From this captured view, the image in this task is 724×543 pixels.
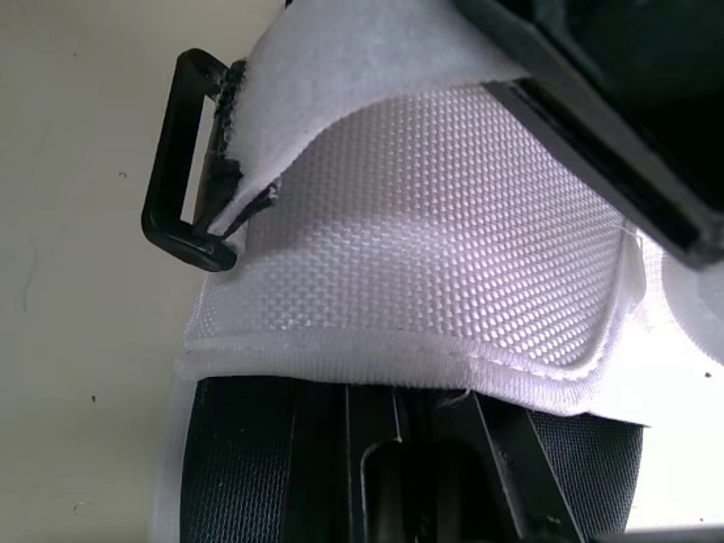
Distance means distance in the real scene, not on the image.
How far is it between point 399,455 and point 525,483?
15mm

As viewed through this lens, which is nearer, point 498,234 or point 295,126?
point 295,126

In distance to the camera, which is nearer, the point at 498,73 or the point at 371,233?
the point at 498,73

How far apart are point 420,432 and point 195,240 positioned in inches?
1.55

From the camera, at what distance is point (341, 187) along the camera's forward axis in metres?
0.080

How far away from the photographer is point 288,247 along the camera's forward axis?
0.078 m

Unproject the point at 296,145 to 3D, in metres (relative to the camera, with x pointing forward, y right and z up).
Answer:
(0.060, -0.008, 0.015)

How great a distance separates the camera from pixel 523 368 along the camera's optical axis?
0.242 feet

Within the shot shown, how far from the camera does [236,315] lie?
0.252 feet

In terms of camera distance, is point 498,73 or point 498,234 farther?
point 498,234

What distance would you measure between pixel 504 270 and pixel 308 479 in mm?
43

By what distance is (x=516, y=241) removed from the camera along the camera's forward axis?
85 mm

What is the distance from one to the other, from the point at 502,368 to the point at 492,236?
0.022 m

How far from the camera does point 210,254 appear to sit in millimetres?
72

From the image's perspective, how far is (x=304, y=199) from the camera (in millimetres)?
81

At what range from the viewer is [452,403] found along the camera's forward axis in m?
0.069

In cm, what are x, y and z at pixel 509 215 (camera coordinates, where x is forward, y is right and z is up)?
(8.6, 2.5, 0.9)

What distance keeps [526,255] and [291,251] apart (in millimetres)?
39

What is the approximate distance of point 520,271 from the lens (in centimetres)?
8.3

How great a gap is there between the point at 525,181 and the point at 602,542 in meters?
0.058

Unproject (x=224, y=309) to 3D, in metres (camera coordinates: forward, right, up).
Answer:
(0.079, -0.021, -0.006)
